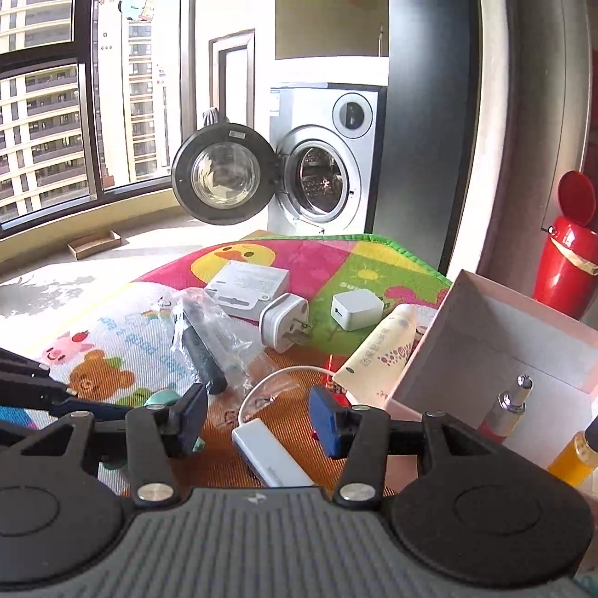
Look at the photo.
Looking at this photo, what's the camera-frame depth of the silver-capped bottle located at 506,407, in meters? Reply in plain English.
The distance from the camera to the silver-capped bottle located at 506,407 is 0.155 m.
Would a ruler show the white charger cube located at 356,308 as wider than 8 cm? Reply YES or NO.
NO
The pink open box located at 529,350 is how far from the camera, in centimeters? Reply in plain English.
The pink open box located at 529,350 has a depth from the camera of 25.1 cm.
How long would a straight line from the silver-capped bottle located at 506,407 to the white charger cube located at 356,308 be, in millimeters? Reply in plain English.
The vector from the silver-capped bottle located at 506,407 to the white charger cube located at 356,308 has a length of 171 mm.
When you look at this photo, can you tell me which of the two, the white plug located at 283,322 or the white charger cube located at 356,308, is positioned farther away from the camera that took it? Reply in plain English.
Checking the white plug located at 283,322 against the white charger cube located at 356,308, the farther from the camera turns out to be the white charger cube.
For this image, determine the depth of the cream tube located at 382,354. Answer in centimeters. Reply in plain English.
The cream tube located at 382,354 has a depth from the camera of 24.6 cm.
